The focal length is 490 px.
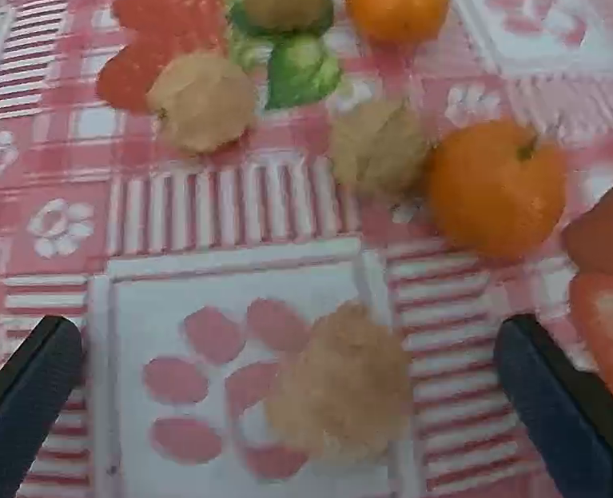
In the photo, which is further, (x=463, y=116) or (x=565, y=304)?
(x=463, y=116)

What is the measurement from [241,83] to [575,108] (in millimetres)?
112

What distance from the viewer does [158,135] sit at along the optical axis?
0.14 metres

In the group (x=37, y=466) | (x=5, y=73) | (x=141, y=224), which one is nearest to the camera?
(x=37, y=466)

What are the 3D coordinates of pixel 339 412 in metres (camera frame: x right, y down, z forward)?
(0.007, 0.036, 0.104)

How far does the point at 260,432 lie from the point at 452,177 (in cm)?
7.3

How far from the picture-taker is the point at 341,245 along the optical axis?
4.96 inches

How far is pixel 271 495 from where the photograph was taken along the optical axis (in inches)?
4.00

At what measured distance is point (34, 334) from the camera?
0.09 meters

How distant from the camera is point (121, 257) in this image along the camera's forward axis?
0.404ft

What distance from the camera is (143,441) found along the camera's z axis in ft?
0.35

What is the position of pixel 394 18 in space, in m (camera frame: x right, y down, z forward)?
(0.027, -0.069, 0.136)

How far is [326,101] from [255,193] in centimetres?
3.8

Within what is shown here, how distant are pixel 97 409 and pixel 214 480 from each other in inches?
1.29

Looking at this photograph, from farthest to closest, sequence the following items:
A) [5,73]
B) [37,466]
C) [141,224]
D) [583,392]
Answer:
1. [5,73]
2. [141,224]
3. [37,466]
4. [583,392]

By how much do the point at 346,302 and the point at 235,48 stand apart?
9.3cm

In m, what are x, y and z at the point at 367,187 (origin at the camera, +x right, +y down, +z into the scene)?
(0.015, -0.015, 0.123)

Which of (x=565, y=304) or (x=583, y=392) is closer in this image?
(x=583, y=392)

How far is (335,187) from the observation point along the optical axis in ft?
0.43

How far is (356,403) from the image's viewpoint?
104mm

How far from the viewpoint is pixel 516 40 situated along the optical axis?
6.20 inches

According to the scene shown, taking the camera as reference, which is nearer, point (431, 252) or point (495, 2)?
point (431, 252)

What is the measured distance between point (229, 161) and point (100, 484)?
0.306ft
